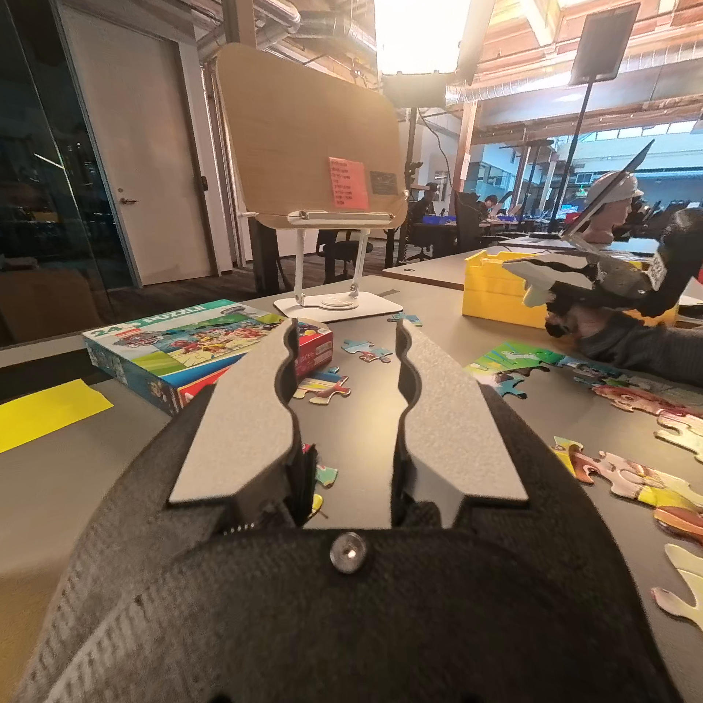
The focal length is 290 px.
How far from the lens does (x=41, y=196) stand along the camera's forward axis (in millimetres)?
2893

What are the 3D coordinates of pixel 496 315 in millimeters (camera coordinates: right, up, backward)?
(263, 65, -535)

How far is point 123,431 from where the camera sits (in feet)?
0.807

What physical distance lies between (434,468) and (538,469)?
24 millimetres

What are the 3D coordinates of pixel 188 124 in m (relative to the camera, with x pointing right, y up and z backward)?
(-1.865, 2.592, -3.365)

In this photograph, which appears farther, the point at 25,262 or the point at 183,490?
the point at 25,262

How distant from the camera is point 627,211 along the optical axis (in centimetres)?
174.0

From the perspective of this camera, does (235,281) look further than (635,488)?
Yes

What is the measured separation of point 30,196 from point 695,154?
27.809 ft

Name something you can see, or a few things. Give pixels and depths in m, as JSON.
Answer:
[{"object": "table", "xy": [353, 403], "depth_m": 0.293}, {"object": "very bright lamp panel", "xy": [417, 34], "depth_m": 0.738}]

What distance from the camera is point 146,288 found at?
11.102 ft

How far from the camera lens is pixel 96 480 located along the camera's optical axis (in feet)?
0.661

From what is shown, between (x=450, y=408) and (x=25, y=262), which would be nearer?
(x=450, y=408)

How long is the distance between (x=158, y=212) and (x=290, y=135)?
383.3 cm

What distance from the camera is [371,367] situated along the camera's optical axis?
36.3 centimetres

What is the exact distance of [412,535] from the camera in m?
0.052

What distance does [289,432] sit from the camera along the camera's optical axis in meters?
0.077

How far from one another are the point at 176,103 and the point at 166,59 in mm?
355
